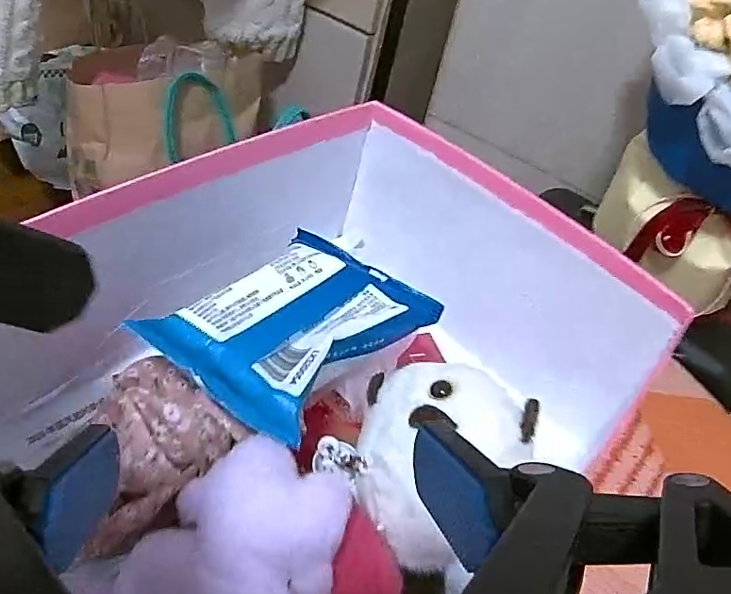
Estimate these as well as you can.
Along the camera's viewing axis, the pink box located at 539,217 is 13.3 in out.
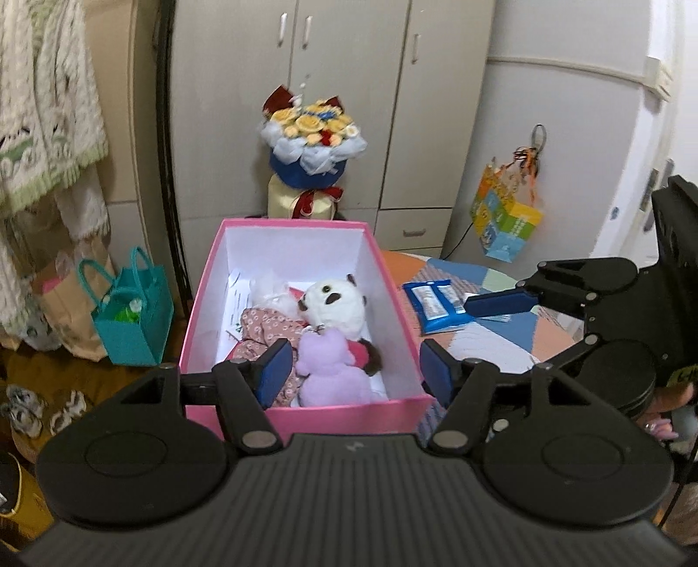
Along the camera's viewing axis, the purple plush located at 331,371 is 12.4 in out.
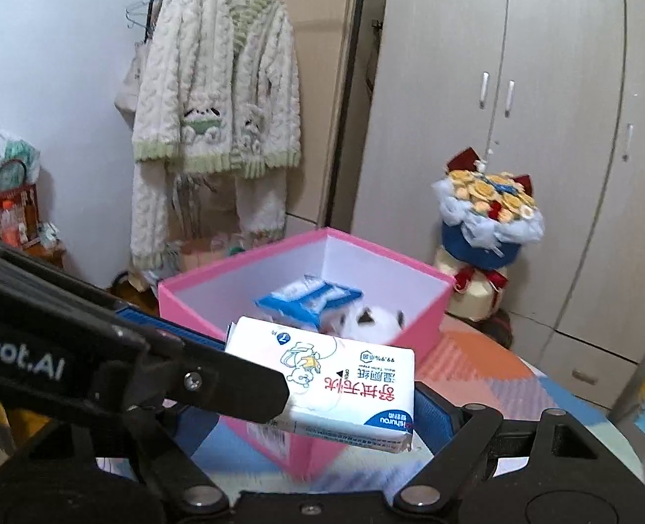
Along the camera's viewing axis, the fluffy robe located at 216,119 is 38.4 in out.
